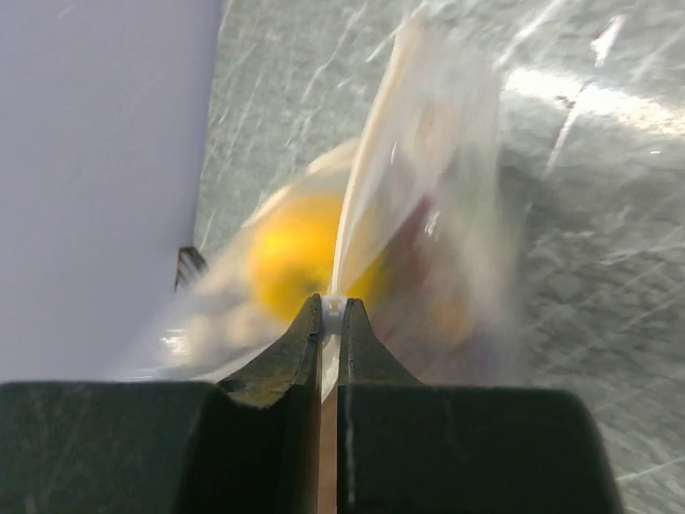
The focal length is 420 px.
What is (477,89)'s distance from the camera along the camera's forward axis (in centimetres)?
30.3

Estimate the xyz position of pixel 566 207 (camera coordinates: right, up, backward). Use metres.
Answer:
(0.139, 0.031, -0.268)

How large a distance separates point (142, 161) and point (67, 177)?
102 mm

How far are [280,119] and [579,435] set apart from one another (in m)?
0.50

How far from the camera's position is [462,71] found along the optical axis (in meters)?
0.31

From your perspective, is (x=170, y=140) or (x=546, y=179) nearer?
(x=546, y=179)

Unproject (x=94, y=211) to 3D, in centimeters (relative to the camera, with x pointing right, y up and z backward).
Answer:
(-38.9, 6.6, -63.4)

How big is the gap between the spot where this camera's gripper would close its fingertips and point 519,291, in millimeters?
194

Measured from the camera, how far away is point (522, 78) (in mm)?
279

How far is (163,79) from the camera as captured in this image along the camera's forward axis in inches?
23.61

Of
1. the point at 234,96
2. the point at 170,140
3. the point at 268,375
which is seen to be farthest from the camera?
the point at 170,140

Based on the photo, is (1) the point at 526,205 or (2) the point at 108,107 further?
(2) the point at 108,107

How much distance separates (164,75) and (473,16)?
1.548ft

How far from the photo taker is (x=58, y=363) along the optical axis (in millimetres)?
715

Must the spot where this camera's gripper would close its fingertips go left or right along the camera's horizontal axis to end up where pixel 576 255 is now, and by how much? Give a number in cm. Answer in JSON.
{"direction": "right", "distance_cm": 15.0}

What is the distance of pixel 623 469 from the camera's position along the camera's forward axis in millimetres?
259

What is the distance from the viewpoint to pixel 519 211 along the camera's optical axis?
291mm

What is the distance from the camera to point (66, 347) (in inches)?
28.03

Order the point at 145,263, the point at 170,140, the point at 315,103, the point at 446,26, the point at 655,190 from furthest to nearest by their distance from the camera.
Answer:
the point at 145,263 > the point at 170,140 > the point at 315,103 > the point at 446,26 > the point at 655,190

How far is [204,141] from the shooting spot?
2.142ft

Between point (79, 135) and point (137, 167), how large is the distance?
8.8 centimetres

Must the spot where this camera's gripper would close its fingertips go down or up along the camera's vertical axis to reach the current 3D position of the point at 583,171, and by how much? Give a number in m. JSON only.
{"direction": "up", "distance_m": 0.070}

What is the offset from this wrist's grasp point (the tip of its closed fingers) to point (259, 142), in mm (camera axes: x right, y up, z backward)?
(-110, 160, -382)

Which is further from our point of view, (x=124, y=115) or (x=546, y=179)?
(x=124, y=115)

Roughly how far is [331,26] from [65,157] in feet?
1.37

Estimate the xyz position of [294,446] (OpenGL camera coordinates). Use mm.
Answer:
(-8, -28, -61)

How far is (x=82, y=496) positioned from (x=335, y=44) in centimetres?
44.1
